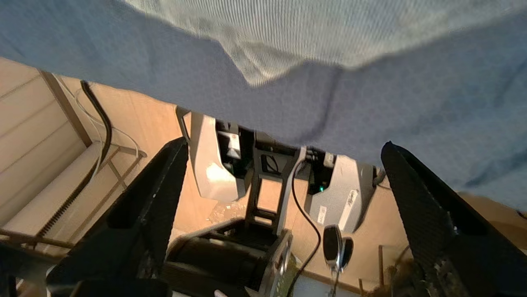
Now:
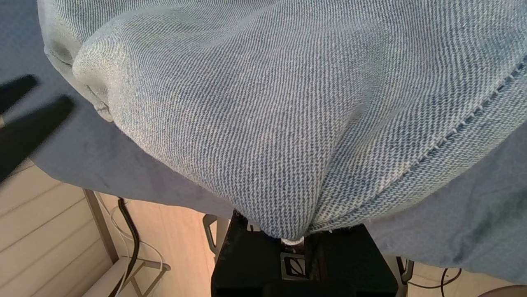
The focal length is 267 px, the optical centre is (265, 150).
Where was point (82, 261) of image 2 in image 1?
[51, 143]
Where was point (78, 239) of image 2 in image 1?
[42, 121]
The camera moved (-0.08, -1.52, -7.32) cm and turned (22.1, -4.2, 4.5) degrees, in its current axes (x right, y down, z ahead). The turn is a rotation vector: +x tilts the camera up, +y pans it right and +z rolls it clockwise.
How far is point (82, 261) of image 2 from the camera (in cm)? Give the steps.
Same point in image 1: (51, 143)
Lens distortion: small
Corrected for the turn = (51, 143) rotated by (-22.1, 4.2, -4.5) degrees = (71, 265)
Disparity in x = 71 - 82 = -11 px
Pixels from centre = 71 - 265 = -194 px
Depth = (focal length × move right - pixels from centre × move ahead) / disparity = (267 × (-0.08) - (-194) × (-7.32)) / (-11) = (-21.36 - 1420.08) / (-11) = -1441.44 / (-11) = 131.0 cm
